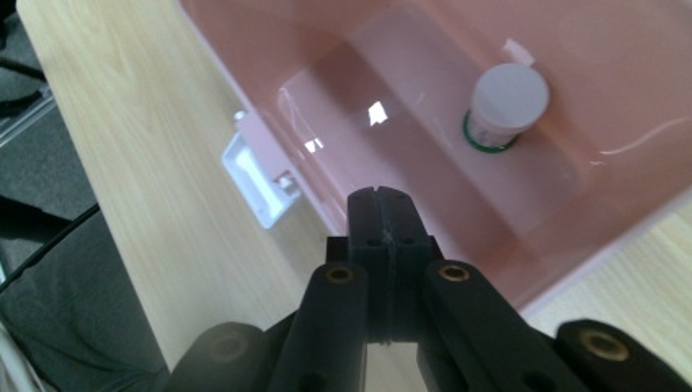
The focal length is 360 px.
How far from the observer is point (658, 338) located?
0.217 metres

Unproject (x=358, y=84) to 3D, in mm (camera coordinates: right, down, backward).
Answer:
(10, -88, -280)

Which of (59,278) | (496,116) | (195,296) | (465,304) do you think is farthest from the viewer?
(59,278)

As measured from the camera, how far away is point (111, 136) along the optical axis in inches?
12.51

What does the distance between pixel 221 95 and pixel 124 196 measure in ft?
0.394

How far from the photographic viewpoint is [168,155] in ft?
0.994

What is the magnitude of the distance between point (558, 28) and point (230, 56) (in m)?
0.200

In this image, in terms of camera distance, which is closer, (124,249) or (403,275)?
(403,275)

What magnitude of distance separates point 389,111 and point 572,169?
133 mm

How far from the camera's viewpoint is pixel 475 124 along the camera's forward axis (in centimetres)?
22.4

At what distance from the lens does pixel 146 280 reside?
28.5 centimetres

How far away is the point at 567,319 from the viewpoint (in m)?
0.227

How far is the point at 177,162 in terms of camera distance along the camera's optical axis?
0.300 metres

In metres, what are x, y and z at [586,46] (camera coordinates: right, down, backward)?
(0.138, -0.085, -0.202)

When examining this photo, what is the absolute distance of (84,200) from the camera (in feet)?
3.529

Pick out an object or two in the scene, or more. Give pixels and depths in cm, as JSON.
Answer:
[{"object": "white cap", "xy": [510, 102], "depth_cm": 20.1}]

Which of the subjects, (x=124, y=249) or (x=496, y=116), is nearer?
(x=496, y=116)

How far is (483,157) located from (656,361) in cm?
21.3
